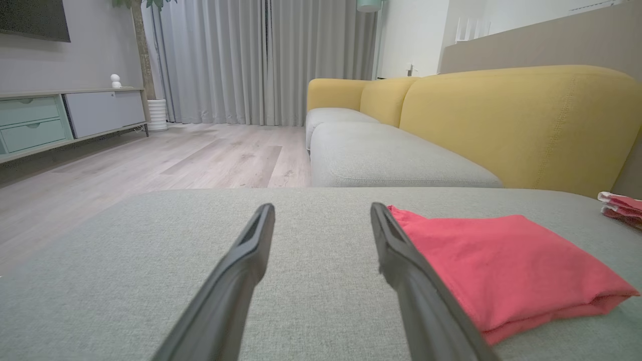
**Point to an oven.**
Not visible.

**Check if pixel [152, 112] is closer to camera than pixel [433, 70].**
No.

**Does this frame include the garment?**
Yes.

**what depth is pixel [126, 26] at
Measure in metres.**
2.56 metres.

